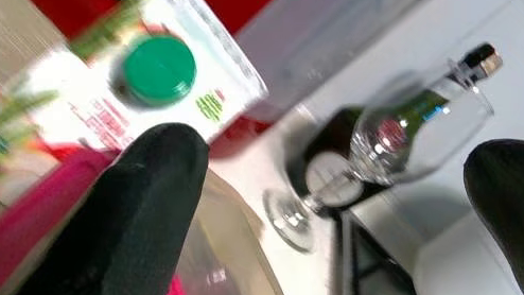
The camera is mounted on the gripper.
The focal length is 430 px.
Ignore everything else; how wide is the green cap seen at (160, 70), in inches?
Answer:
It's about 1.1 inches across.
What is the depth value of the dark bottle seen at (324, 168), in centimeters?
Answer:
The depth is 42.2 centimeters.
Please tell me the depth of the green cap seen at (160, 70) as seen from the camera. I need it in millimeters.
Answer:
167 millimeters.
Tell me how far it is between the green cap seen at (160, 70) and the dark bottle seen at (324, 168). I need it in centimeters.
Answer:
Somewhere around 27.4 centimeters.
